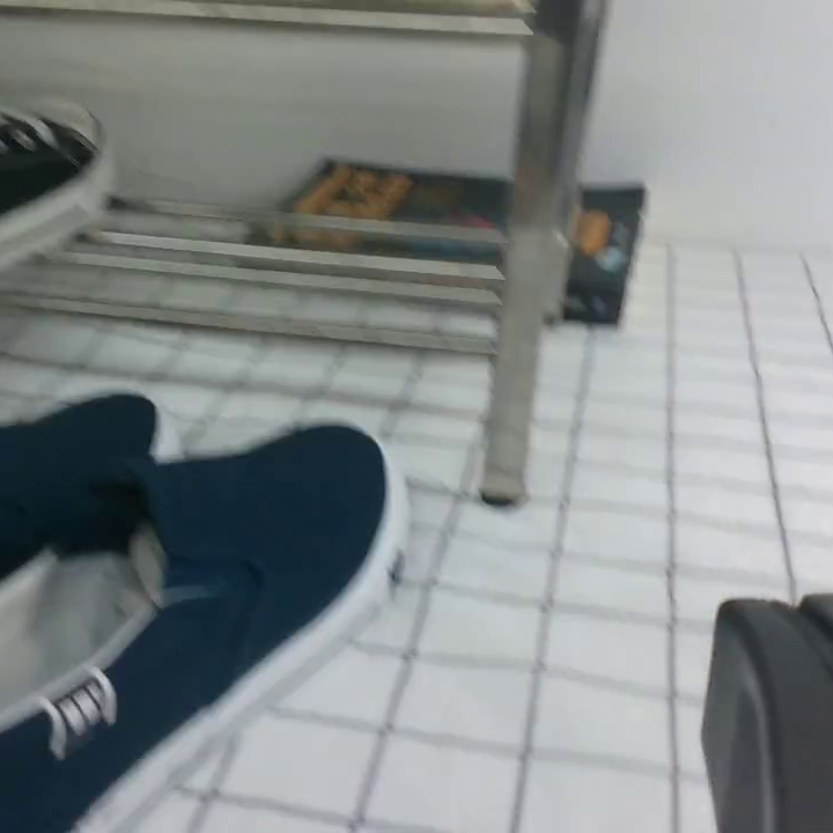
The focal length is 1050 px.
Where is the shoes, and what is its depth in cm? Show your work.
Position in the image: (255, 522)
Edges: (35, 560), (198, 755)
Size in pixels = √((198 − 35)² + (755 − 560)²) = 254 px
Real size ≈ 8.7 cm
Depth = focal length × real size / size in pixels = 1050 × 8.7 / 254 = 36.0 cm
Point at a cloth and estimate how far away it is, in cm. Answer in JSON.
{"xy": [822, 463], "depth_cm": 54.4}
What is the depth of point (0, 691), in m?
0.329
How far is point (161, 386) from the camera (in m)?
0.605
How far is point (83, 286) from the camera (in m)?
0.722
